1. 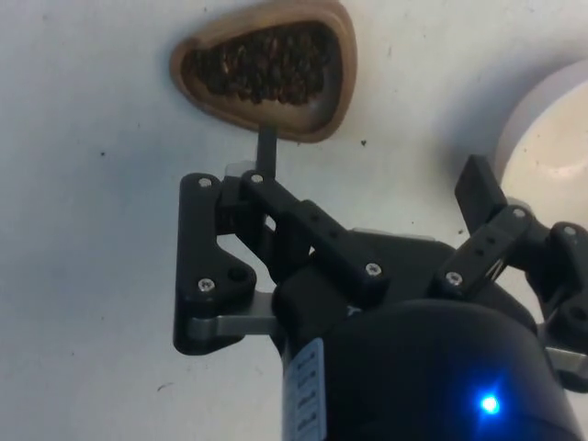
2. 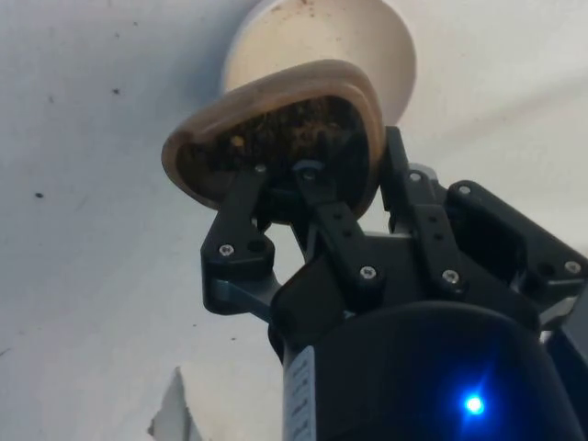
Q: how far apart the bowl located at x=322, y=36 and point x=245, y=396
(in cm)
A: approximately 40.3 cm
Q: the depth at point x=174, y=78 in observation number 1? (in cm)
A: approximately 29.4 cm
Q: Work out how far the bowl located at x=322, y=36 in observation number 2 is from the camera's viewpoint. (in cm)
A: approximately 36.4 cm
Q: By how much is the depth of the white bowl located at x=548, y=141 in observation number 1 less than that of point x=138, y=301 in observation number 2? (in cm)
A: 14.5 cm
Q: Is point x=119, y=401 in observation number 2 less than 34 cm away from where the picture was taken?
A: no
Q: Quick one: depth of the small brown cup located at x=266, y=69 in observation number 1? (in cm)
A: approximately 30.1 cm
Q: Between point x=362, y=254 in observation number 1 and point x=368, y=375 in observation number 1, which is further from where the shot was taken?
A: point x=362, y=254 in observation number 1
